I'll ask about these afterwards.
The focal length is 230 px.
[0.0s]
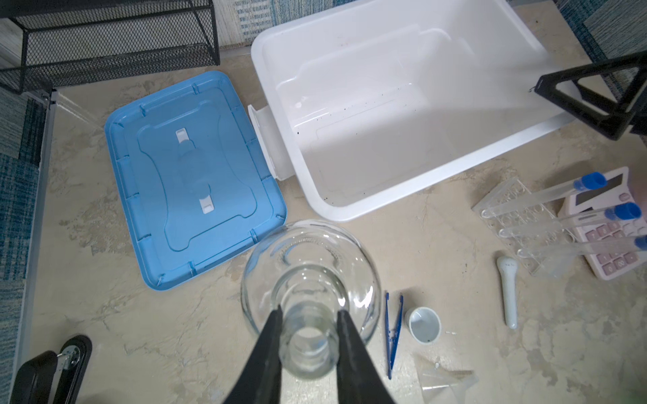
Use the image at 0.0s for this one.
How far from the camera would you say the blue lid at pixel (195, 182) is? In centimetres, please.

roughly 40.0 centimetres

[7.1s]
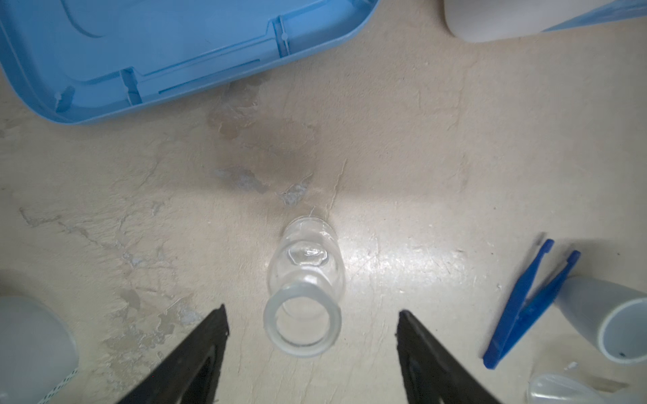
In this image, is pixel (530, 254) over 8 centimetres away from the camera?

yep

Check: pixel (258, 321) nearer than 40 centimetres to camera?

yep

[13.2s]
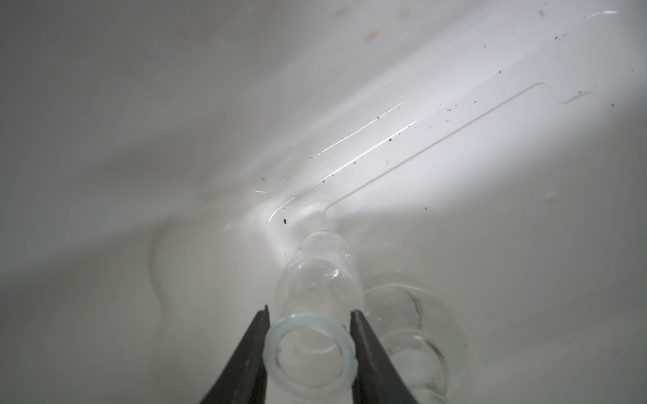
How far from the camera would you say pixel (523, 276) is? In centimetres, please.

roughly 16.4 centimetres

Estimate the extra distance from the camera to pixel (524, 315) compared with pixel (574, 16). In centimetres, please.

roughly 2.4 centimetres

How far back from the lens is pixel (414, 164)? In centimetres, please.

roughly 16.9 centimetres

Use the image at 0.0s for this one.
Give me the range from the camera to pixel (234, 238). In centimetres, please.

roughly 37.4 centimetres

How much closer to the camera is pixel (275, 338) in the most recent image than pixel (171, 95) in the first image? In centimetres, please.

36.2 centimetres

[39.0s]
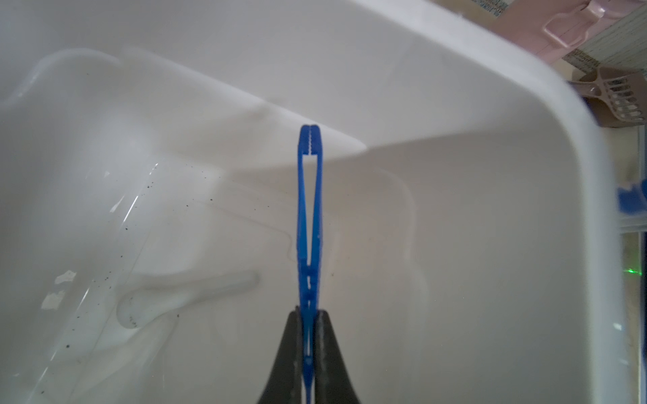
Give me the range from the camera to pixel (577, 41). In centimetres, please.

roughly 24.7 centimetres

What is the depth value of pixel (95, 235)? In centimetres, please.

roughly 17.8 centimetres

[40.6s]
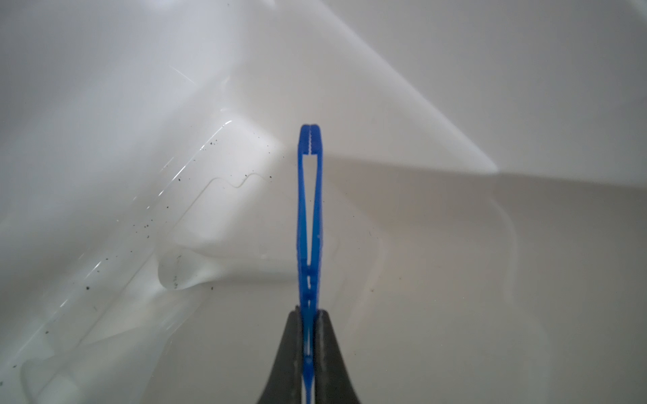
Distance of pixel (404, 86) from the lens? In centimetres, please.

roughly 11.6 centimetres

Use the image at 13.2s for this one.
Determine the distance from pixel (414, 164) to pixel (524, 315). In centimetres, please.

roughly 13.1 centimetres

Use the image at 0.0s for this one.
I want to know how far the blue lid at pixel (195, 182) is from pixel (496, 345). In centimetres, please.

roughly 53.7 centimetres

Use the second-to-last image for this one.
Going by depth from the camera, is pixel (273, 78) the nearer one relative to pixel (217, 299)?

yep

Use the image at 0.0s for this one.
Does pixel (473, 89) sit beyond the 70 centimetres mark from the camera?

nope

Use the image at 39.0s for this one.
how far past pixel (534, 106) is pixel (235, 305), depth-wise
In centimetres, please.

roughly 11.7 centimetres

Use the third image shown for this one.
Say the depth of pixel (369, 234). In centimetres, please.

roughly 18.1 centimetres

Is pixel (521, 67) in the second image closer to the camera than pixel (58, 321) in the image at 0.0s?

yep

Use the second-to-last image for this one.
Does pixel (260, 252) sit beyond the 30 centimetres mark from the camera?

nope

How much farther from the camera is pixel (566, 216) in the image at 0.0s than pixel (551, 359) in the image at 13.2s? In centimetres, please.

20.7 centimetres

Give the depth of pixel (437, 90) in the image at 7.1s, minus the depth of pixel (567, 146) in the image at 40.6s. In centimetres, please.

5.2 centimetres

